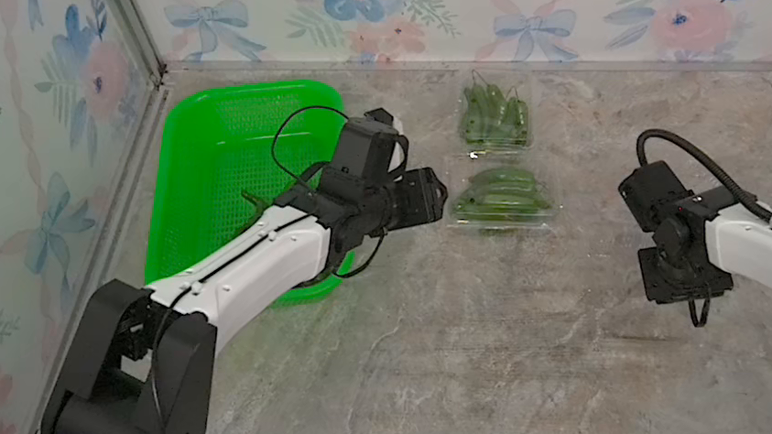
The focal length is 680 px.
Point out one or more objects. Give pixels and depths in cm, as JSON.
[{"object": "far clear pepper container", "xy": [495, 122], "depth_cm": 111.2}]
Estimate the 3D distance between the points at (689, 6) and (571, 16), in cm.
19.9
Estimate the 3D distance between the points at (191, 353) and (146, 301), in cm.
6.2
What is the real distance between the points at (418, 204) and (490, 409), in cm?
28.2
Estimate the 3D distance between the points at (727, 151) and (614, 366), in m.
0.43
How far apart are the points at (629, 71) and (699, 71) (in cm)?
12.7
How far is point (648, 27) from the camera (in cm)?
121.1
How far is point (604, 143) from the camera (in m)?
1.13
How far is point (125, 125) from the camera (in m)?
1.18
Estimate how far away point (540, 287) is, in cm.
96.3
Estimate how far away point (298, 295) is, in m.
0.56
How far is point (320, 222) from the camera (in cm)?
62.9
